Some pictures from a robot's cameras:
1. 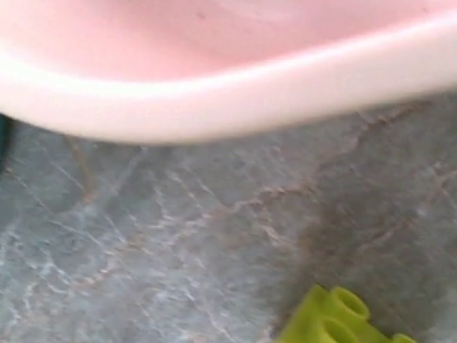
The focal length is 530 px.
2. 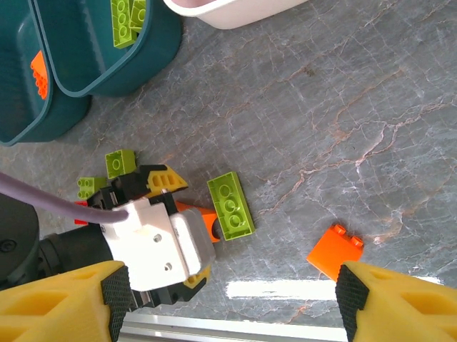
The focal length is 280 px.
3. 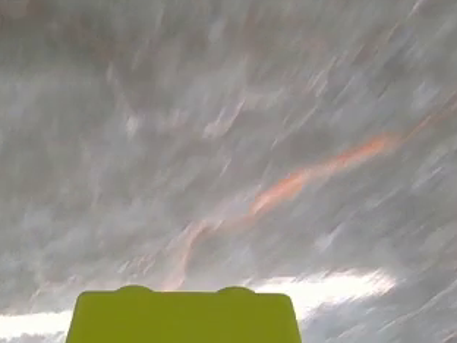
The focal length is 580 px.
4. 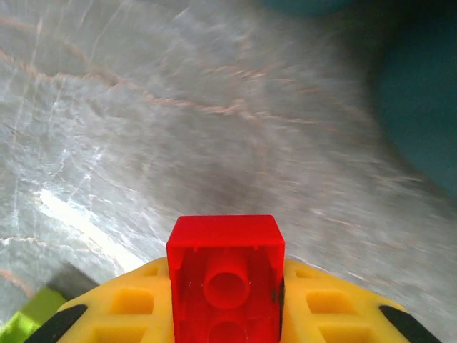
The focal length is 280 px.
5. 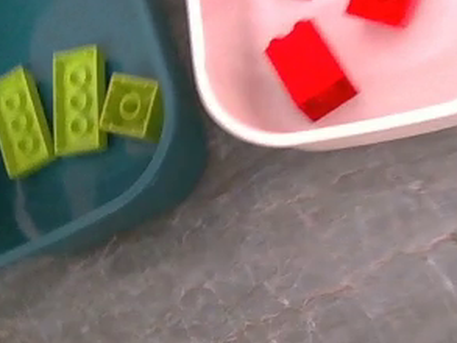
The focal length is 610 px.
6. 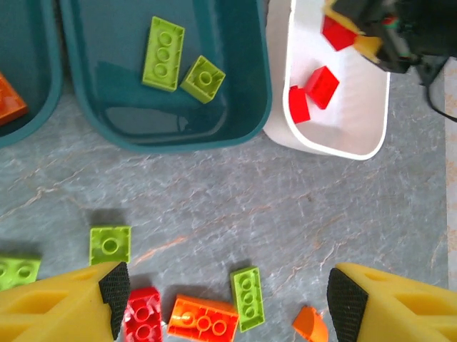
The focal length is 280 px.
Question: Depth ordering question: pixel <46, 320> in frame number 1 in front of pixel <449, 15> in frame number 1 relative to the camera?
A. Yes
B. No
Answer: B

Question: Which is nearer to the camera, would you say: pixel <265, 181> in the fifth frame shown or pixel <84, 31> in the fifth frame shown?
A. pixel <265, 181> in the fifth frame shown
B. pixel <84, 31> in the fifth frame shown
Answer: A

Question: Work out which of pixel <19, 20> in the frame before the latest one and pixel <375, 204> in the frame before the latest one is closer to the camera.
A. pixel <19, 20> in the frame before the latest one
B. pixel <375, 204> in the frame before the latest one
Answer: B

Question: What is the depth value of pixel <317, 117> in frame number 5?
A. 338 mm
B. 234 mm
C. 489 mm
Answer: A

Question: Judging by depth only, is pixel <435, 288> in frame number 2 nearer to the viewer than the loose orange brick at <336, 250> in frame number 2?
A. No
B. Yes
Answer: B

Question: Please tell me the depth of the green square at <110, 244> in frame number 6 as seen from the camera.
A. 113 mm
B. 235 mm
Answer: B

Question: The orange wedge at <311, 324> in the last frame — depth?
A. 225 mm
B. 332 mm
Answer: B

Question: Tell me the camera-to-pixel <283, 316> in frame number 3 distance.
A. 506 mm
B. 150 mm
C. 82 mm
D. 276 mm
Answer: C

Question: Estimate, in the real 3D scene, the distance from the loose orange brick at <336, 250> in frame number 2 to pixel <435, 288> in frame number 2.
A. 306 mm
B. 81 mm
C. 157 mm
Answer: C

